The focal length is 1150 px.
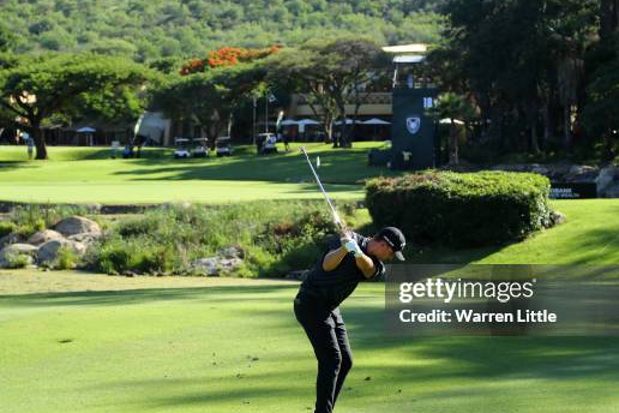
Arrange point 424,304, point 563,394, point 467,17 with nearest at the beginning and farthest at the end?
point 563,394
point 424,304
point 467,17

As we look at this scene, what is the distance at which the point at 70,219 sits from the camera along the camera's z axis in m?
36.1

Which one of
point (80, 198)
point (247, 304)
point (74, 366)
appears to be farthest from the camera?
point (80, 198)

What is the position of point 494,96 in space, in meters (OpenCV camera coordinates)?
(12.34, -7.31, 76.48)

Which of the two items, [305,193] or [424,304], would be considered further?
[305,193]

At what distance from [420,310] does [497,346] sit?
190cm

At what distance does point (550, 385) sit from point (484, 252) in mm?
17490

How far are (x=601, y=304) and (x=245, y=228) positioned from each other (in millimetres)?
16704

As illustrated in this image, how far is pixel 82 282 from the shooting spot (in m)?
29.2

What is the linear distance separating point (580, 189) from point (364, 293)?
1775cm

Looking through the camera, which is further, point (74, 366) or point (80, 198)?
point (80, 198)

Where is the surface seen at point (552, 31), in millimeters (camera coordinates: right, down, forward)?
(13917, -9999, 65807)

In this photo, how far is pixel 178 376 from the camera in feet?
42.1

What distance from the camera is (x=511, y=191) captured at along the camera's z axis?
2924cm

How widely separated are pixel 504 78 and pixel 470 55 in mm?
3655

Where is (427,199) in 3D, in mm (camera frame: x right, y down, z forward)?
(3074, -172, 29869)

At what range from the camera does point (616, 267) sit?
86.2 ft

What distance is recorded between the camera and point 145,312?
1837 centimetres

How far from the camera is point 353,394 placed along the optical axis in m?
11.7

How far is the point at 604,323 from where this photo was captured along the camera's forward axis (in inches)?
653

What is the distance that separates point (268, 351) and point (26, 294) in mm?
11486

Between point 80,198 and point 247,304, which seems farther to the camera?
point 80,198

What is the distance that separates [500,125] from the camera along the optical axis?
74.5 metres
